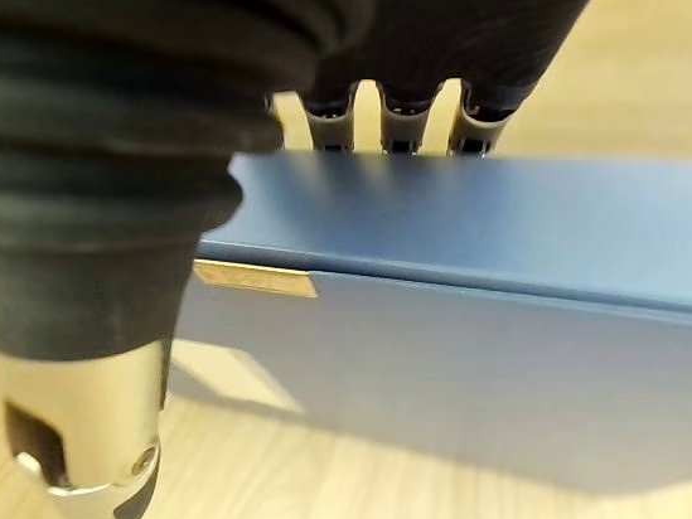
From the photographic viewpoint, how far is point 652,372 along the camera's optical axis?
0.11m

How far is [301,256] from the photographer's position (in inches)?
3.92

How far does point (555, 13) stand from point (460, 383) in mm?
119

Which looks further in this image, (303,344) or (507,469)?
(507,469)

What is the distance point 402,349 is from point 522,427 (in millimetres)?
86

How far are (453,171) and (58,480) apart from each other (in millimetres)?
123

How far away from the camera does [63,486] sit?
64 mm

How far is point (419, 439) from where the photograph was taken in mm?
220

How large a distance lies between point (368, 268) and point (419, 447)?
0.17 m

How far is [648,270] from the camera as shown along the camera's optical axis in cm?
9.7

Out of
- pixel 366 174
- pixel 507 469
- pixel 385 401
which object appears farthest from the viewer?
pixel 507 469

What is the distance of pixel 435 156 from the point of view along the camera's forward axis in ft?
0.44

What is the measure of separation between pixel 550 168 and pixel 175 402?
0.858 feet

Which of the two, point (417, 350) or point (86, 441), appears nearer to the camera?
point (86, 441)

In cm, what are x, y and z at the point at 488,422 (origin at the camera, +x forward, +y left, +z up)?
(18.2, -6.3, -7.3)

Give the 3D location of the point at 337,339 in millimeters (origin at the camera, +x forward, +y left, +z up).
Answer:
(133, 3, -27)

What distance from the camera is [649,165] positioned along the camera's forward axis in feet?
0.41

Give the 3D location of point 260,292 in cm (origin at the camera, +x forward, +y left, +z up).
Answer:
(11.0, 2.4, -0.9)

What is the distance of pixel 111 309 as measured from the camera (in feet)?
0.16

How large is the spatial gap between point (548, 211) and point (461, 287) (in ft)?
0.12

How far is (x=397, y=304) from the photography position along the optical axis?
4.30 inches

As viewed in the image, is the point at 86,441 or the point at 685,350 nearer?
the point at 86,441

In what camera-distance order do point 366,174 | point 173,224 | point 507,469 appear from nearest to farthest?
point 173,224 → point 366,174 → point 507,469
